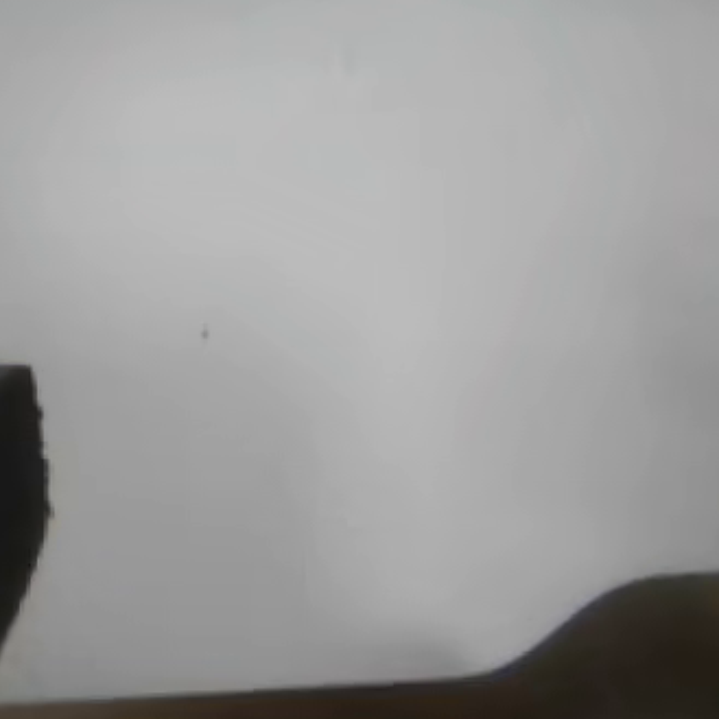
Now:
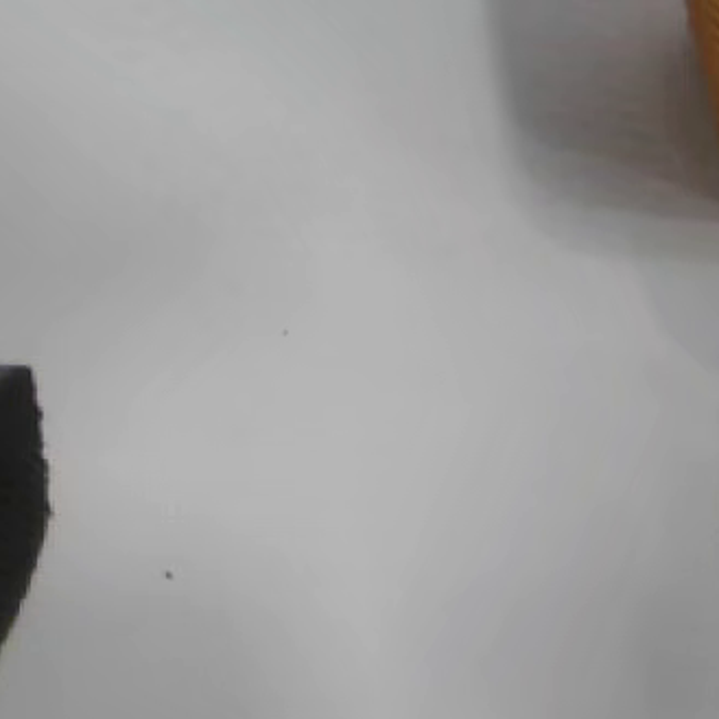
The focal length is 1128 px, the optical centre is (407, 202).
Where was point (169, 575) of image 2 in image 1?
[202, 334]
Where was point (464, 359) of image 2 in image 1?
[537, 95]
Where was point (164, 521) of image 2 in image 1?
[201, 268]
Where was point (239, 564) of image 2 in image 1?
[281, 320]
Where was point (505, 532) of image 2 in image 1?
[572, 296]
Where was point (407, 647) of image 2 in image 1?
[460, 416]
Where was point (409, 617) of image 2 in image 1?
[463, 384]
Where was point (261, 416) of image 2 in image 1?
[305, 154]
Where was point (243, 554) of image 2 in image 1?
[286, 308]
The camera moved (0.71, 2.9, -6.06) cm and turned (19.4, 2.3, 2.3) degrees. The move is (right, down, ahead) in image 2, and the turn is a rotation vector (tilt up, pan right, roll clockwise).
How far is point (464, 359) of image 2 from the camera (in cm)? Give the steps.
Same point in image 1: (537, 95)
Lens distortion: small
Corrected for the turn = (537, 95) rotated by (-19.4, -2.3, -2.3) degrees = (497, 478)
Shift in y = 478 - 359 = 119 px
Pixels from centre = 478 - 202 = 276 px
Depth = (focal length × move down - pixels from centre × move ahead) / shift = (1128 × 2.9 - 276 × (-6.06)) / 119 = (3271.2 - (-1672.56)) / 119 = 4943.76 / 119 = 41.5 cm
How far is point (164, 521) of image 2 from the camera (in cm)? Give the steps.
Same point in image 1: (201, 268)
Lens distortion: small
Corrected for the turn = (201, 268) rotated by (-19.4, -2.3, -2.3) degrees = (145, 688)
Shift in y = 688 - 521 = 167 px
Pixels from centre = 688 - 202 = 486 px
Depth = (focal length × move down - pixels from centre × move ahead) / shift = (1128 × 2.9 - 486 × (-6.06)) / 167 = (3271.2 - (-2945.16)) / 167 = 6216.36 / 167 = 37.2 cm
